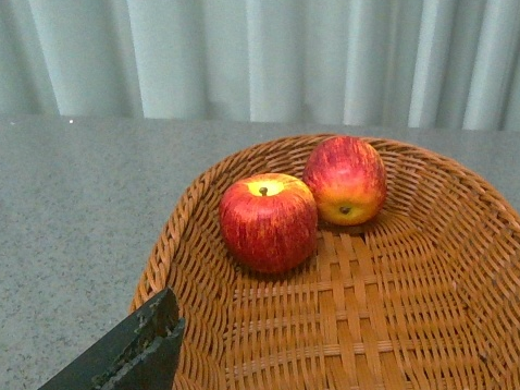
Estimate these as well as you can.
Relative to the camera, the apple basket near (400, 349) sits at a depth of 266 mm.
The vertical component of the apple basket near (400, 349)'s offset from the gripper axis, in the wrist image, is 141 mm down.
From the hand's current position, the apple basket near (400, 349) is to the right.
